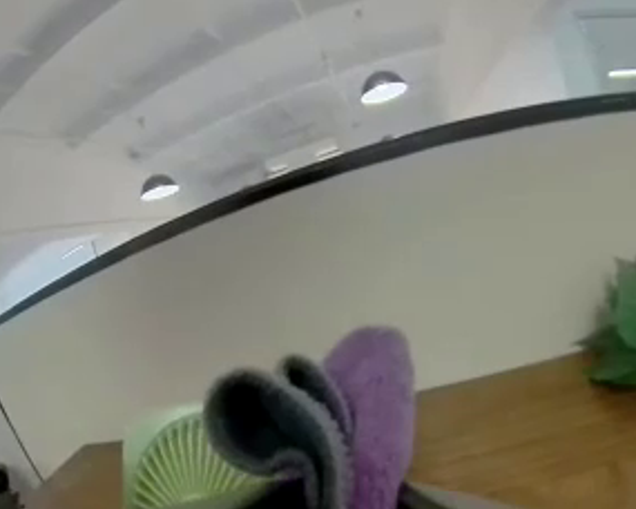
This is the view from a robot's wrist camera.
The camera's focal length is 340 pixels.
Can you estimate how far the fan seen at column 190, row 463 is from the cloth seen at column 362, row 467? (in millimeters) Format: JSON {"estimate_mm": 113}
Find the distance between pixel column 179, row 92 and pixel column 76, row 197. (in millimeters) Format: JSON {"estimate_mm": 2099}
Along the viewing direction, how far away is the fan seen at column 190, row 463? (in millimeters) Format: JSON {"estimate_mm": 147}
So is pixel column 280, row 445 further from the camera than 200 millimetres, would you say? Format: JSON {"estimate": false}
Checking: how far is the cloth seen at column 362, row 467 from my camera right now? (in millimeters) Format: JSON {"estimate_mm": 80}
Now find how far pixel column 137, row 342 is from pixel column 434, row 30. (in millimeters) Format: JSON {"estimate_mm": 5284}
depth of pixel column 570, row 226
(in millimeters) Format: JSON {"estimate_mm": 298}
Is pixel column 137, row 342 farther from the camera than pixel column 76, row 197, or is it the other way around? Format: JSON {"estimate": "pixel column 76, row 197"}
